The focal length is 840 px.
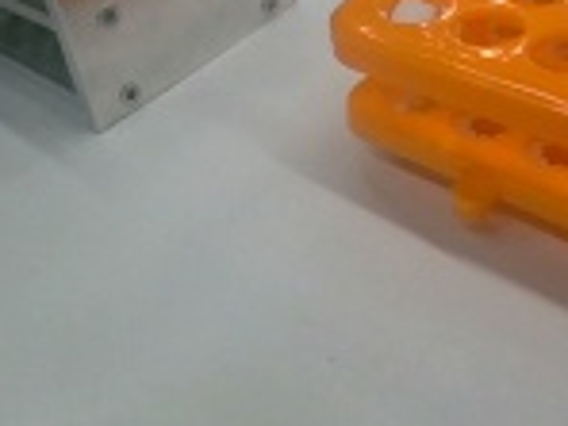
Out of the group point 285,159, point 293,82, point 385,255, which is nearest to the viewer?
point 385,255

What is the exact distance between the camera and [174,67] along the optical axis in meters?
0.30

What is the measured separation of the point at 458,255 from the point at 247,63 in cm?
12.3

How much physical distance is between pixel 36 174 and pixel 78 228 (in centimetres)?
3.6

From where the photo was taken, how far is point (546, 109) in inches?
7.53

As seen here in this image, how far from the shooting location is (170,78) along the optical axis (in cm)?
30.2

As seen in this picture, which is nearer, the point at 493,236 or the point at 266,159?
the point at 493,236

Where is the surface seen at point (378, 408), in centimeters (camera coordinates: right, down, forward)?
(2.1, 4.5, 19.2)

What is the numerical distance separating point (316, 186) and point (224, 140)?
41 millimetres

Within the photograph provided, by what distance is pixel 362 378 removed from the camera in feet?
0.65

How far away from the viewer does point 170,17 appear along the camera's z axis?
0.955 feet

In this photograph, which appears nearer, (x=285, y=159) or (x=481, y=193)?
(x=481, y=193)

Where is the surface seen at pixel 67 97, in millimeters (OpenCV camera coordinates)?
(-81, -43, 309)

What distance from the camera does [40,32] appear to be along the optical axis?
295mm

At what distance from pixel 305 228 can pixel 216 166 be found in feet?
0.14

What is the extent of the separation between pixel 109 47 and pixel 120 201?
0.05 metres

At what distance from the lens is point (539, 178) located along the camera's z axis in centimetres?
21.0

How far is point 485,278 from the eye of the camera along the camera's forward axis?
0.22 m

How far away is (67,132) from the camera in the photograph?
293 millimetres

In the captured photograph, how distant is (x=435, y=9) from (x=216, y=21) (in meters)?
0.11

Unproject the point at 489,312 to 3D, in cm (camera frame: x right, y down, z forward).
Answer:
(5.1, 2.5, 20.9)

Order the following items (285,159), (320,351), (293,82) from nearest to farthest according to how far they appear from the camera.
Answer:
(320,351), (285,159), (293,82)
